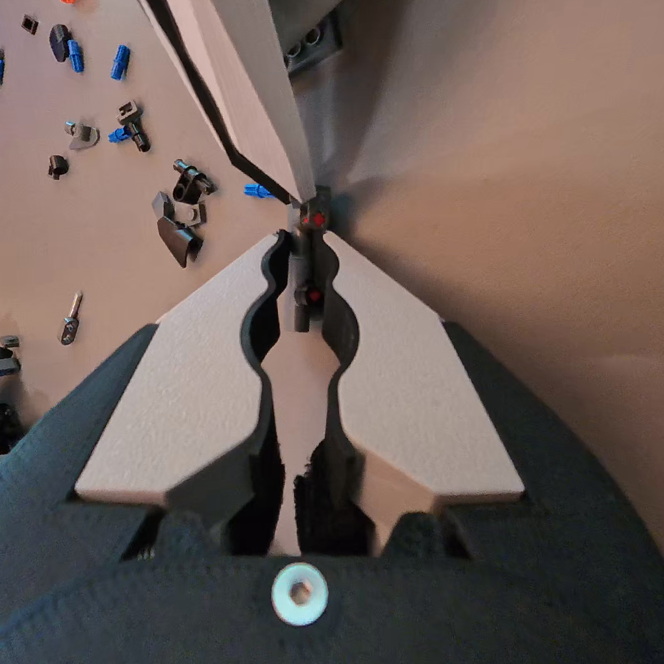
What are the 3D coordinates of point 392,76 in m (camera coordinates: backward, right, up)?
(-0.132, 0.019, 0.080)

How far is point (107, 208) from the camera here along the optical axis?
0.699 feet

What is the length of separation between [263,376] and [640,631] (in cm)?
5.9

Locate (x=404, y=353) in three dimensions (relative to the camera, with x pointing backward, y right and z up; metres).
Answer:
(-0.089, 0.014, -0.003)

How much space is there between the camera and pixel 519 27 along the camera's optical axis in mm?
113

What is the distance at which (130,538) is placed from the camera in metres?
0.060

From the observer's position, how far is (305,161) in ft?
0.401

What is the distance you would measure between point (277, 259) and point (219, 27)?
56 millimetres

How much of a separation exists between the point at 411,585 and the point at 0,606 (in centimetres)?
4.7

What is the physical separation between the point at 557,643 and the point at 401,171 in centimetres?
11.6

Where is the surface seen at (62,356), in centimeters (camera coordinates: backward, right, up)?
(-24.5, -15.2, -1.3)

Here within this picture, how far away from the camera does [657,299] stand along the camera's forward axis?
10.7cm

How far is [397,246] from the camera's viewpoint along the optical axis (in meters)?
0.137

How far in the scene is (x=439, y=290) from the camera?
0.132 meters

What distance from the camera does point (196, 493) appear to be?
0.067 metres

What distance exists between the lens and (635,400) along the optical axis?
0.112 meters
